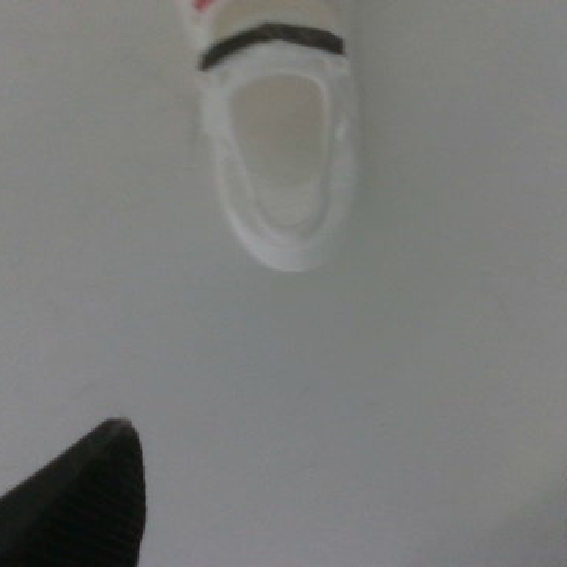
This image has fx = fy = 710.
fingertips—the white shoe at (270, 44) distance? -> 11.8 centimeters
